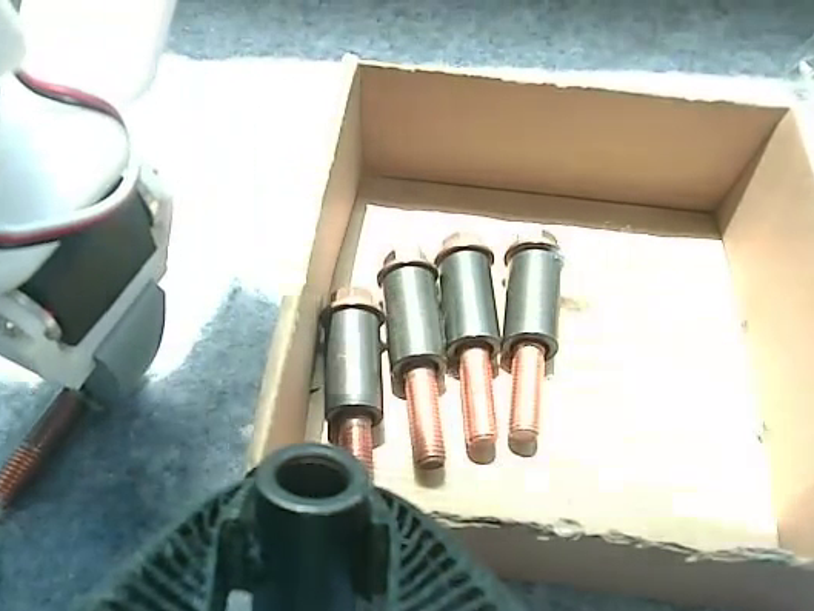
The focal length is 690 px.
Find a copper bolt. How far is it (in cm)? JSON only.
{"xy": [528, 357], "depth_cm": 21.5}
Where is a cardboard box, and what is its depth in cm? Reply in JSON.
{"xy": [671, 484], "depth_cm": 20.5}
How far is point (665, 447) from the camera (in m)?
0.212
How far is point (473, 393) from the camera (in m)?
0.210
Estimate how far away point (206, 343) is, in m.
0.230
